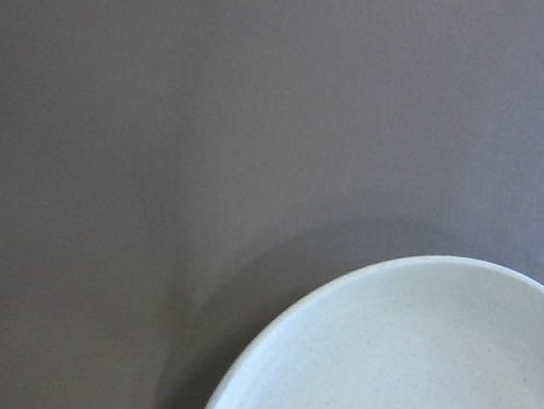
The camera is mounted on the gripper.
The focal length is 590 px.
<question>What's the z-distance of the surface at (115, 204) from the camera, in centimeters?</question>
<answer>21.1</answer>
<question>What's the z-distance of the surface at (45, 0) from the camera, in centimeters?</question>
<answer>20.4</answer>
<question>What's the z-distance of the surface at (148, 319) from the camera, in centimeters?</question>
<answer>21.1</answer>
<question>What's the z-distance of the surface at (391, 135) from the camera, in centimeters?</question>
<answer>24.3</answer>
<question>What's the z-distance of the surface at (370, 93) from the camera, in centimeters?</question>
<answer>24.1</answer>
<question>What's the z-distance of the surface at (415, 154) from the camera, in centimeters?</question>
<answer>24.6</answer>
